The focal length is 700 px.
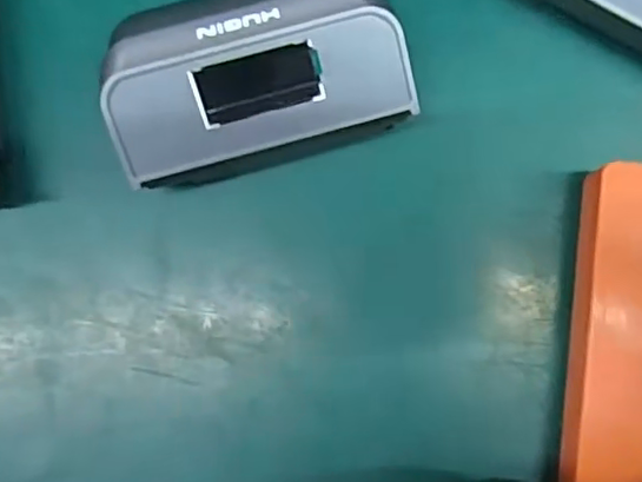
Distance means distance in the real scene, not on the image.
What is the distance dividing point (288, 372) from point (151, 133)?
7.2cm

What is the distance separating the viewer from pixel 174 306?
192mm

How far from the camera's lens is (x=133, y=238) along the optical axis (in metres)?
0.194

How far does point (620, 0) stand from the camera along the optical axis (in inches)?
6.82

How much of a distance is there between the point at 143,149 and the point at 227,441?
0.079 metres

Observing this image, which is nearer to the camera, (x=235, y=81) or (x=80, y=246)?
(x=235, y=81)

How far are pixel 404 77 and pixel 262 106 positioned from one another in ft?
0.120

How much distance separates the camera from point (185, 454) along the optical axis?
0.616ft

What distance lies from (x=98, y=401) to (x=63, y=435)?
0.013m

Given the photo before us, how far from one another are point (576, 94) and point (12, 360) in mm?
170

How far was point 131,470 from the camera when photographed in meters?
0.189

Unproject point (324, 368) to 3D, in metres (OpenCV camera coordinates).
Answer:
(0.002, 0.035, 0.191)

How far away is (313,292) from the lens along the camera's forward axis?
0.192m

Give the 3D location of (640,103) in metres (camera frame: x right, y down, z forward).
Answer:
(0.089, -0.038, 0.188)

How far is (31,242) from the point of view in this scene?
194 mm

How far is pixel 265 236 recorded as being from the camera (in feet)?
0.629

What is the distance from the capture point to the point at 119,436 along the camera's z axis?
19.0cm

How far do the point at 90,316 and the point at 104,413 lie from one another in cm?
2.6

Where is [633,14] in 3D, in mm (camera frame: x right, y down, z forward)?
(80, -58, 173)
